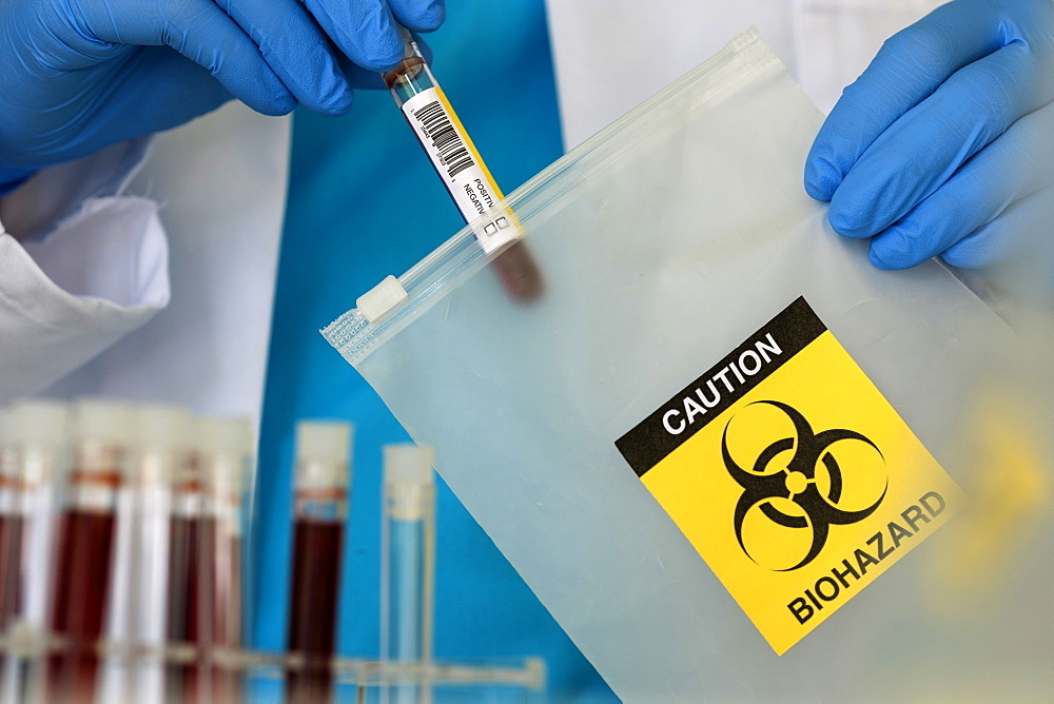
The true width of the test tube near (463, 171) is 1 centimetre.
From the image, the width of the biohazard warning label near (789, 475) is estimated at 6 centimetres.
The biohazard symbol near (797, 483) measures 4 centimetres across.
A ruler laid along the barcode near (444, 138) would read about 2 centimetres.
